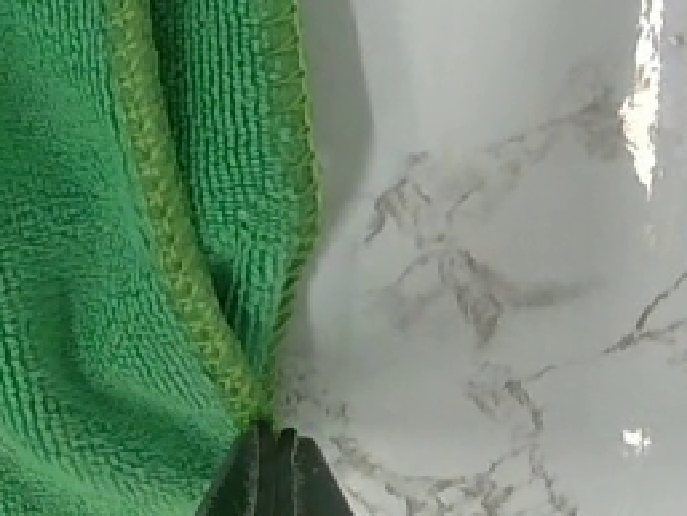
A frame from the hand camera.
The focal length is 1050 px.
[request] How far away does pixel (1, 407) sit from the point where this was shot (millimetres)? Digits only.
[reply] 144
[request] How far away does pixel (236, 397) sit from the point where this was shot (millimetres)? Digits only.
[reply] 148
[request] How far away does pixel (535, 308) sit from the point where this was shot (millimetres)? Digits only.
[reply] 147
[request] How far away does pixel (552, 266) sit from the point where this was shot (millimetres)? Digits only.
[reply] 144
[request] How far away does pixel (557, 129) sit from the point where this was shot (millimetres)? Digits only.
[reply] 137
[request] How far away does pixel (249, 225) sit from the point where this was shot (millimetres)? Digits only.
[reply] 139
